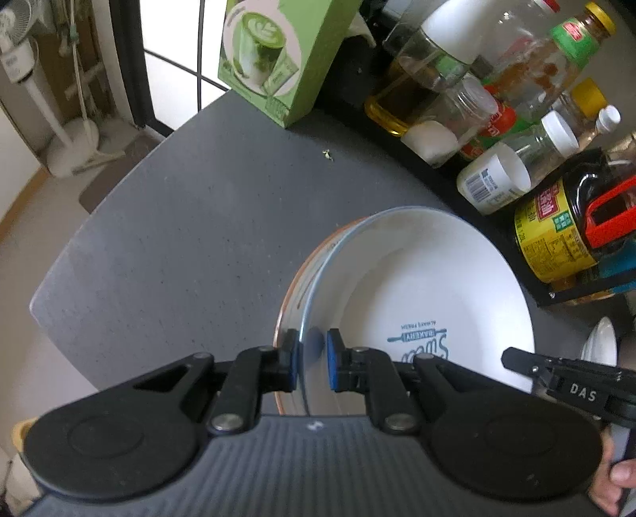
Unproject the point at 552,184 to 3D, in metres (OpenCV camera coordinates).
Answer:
(0.248, -0.083, 0.223)

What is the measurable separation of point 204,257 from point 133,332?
73mm

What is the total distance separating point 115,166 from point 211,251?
3.530 ft

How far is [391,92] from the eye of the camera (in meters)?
0.223

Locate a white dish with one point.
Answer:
(600, 343)

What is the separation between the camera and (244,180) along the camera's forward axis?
218 mm

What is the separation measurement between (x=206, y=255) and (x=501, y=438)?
0.194m

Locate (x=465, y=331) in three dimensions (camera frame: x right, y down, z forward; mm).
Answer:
(121, 53, 209)

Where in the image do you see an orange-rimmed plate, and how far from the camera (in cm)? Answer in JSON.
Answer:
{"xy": [295, 293], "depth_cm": 16.0}

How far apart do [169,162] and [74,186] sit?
3.512 feet

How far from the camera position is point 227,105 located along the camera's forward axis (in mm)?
232

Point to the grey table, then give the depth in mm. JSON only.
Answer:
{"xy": [179, 223], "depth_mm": 196}

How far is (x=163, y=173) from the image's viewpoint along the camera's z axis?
0.201 m

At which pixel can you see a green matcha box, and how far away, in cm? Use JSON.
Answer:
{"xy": [278, 55], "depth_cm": 17.6}

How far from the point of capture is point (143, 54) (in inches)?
24.34

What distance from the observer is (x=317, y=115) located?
25.5 cm

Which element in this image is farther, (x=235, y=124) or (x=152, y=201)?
(x=235, y=124)

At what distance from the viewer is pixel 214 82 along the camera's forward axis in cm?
62.5

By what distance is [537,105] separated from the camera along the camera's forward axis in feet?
0.570

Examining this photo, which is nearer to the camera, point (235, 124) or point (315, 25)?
point (315, 25)

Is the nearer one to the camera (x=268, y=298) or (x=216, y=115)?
(x=268, y=298)

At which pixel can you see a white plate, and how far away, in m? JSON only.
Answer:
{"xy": [429, 286], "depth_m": 0.208}
